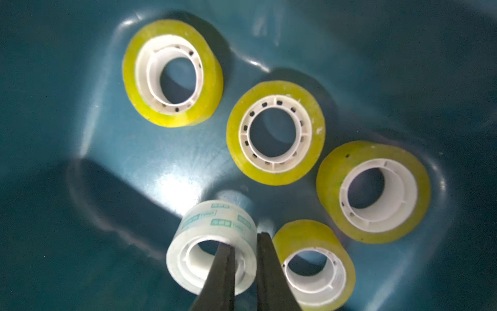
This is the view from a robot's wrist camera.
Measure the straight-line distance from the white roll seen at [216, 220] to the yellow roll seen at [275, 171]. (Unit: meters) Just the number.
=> 0.037
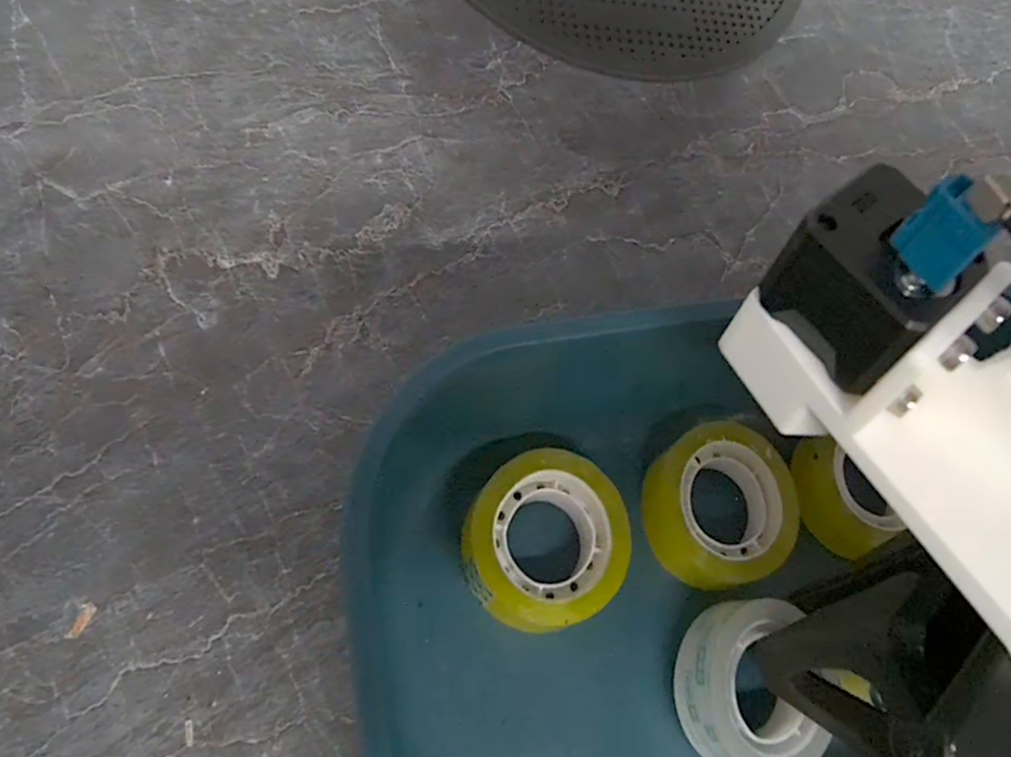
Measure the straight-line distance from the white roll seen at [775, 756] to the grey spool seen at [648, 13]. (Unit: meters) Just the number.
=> 0.266
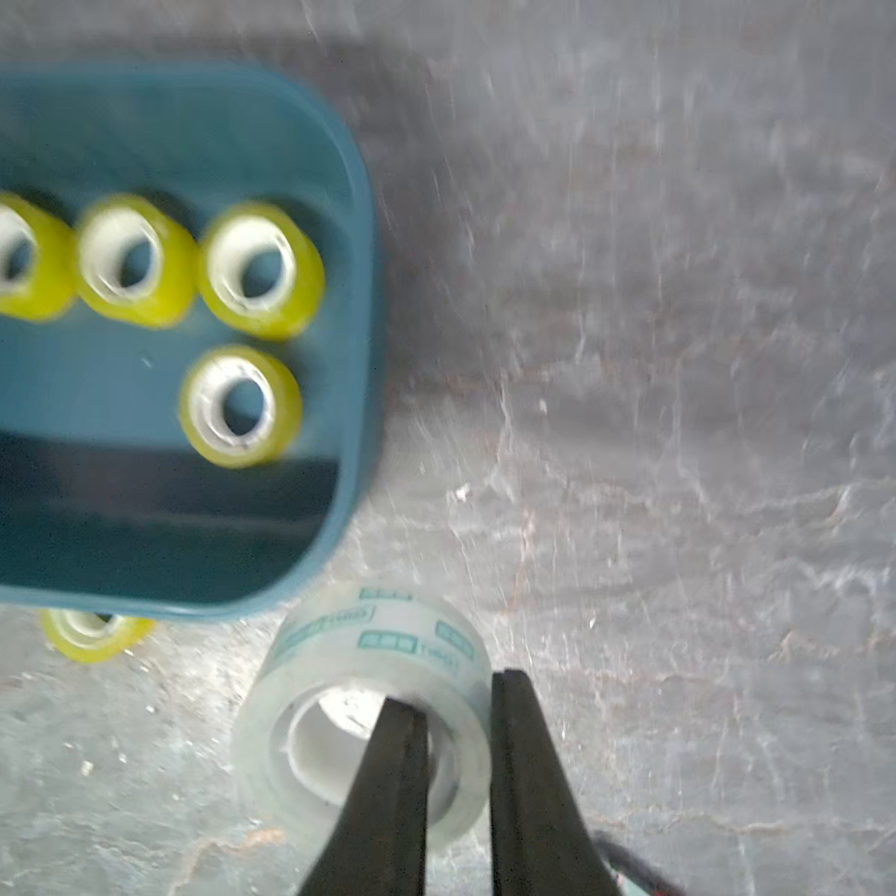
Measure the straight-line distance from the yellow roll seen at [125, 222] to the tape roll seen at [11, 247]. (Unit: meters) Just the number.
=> 0.069
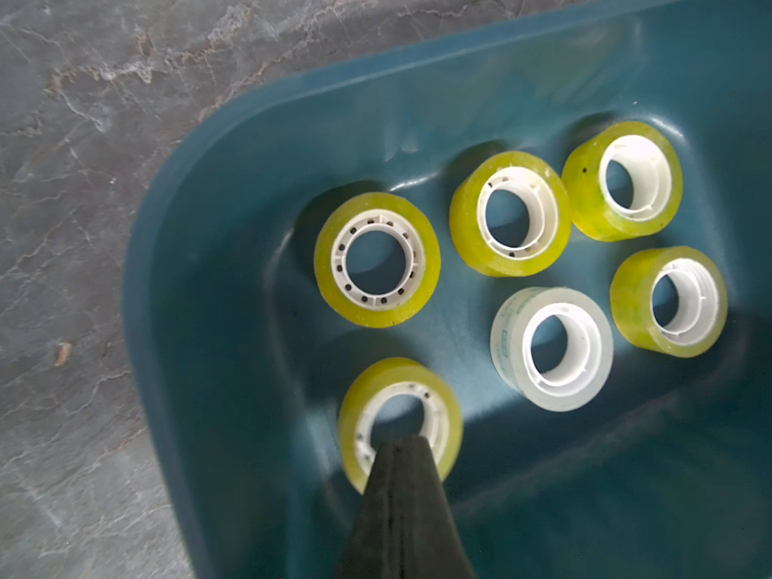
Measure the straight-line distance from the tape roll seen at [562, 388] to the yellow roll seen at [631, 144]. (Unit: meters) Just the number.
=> 0.107
